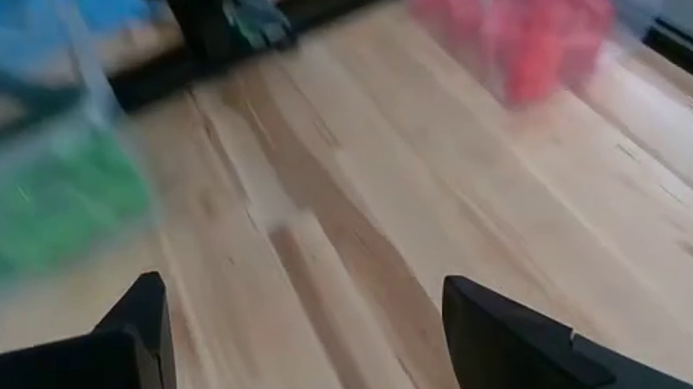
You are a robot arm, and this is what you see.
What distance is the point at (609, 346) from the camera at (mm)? 321 millimeters
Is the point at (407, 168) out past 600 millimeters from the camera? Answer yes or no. no
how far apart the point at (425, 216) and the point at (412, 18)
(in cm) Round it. 27 centimeters
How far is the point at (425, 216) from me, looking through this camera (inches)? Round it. 16 inches
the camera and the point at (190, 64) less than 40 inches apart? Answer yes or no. yes
